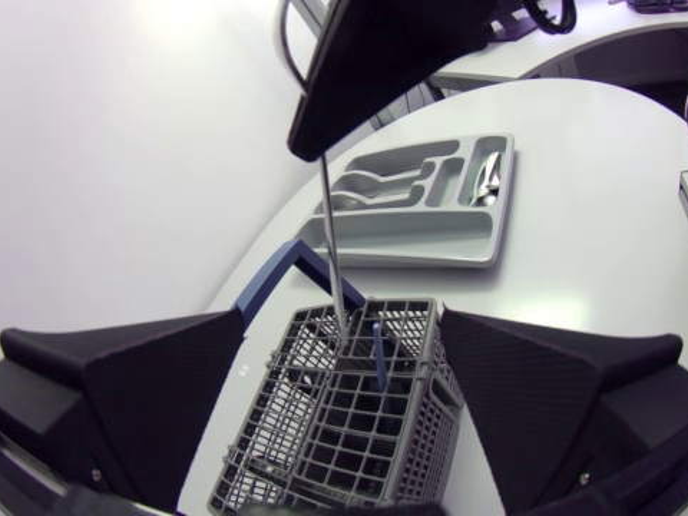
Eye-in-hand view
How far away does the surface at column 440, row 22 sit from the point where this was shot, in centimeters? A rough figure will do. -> 8 centimeters
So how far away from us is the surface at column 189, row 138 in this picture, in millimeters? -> 701 millimeters
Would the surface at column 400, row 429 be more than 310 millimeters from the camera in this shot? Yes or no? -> No
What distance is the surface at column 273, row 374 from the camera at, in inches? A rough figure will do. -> 11 inches
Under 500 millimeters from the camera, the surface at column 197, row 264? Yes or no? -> No
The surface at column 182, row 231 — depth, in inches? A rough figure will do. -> 27 inches
